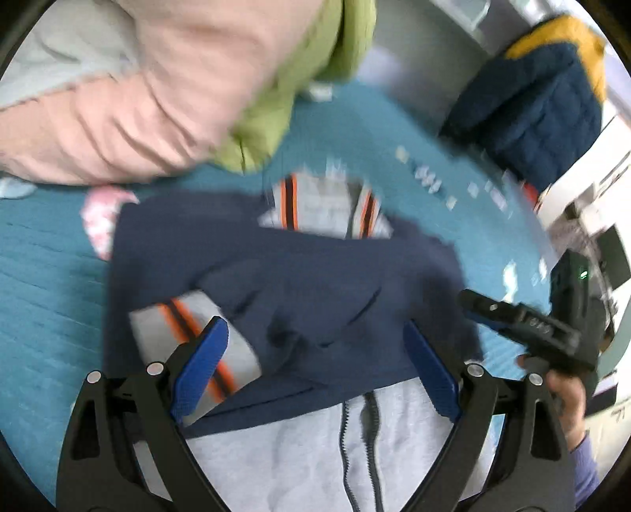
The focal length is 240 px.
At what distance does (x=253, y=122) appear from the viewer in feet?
0.775

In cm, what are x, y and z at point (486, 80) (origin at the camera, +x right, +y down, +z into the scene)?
(46.1, -46.8, 40.3)

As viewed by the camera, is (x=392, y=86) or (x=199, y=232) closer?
(x=199, y=232)

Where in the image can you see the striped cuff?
(155,333)

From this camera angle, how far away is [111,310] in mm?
146

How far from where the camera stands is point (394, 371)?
0.730 ft

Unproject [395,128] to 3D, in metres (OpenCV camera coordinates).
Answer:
(0.195, -0.308, 0.521)

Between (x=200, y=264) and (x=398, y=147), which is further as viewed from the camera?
(x=398, y=147)

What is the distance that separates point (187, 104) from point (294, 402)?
0.831 ft

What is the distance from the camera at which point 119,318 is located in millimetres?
147

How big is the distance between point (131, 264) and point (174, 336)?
8.4 cm

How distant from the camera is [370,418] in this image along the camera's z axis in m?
0.206

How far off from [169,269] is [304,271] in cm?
12.8

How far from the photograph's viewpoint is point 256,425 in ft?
0.511

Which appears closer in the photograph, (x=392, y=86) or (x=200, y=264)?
(x=200, y=264)

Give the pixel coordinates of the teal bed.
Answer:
(43, 284)

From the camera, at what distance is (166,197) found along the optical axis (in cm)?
21.2

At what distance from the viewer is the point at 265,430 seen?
16.5 centimetres

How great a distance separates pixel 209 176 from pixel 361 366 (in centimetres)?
25.8
